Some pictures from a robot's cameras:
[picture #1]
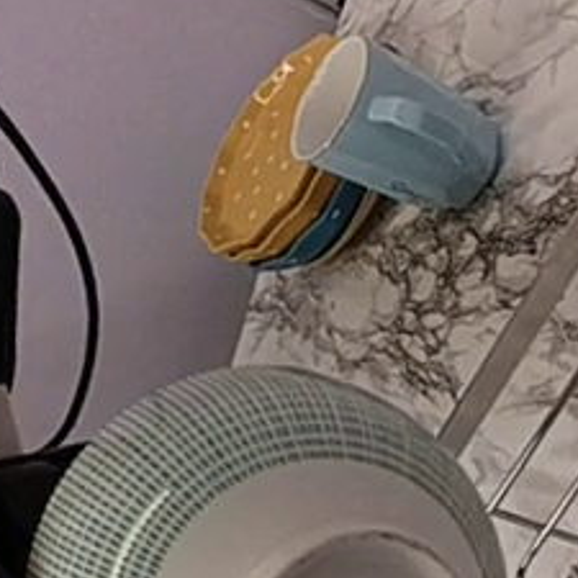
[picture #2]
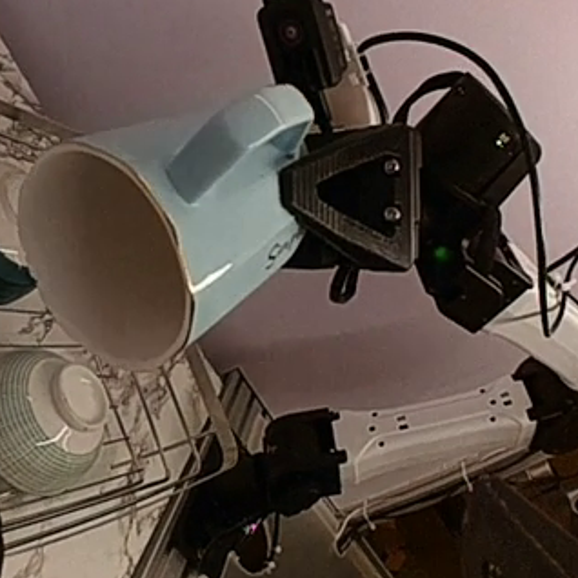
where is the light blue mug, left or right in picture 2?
left
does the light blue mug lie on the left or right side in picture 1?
right
